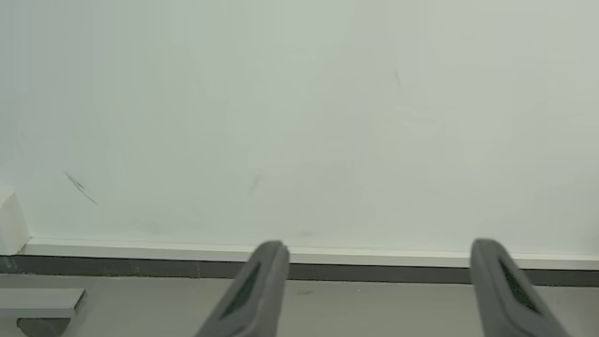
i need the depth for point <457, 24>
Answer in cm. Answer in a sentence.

From where the picture was taken, point <457, 24> is about 60.5 cm away.

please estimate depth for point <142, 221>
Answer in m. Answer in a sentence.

Point <142, 221> sits 0.787 m from the camera.

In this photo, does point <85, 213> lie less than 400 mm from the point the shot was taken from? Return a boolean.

false

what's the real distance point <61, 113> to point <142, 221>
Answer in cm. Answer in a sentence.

The segment joining point <61, 113> and point <142, 221> has a length of 20.0 cm.

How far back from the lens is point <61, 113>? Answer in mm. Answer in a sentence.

Along the camera's viewing axis, point <61, 113> is 708 mm out.

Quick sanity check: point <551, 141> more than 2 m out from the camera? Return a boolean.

false

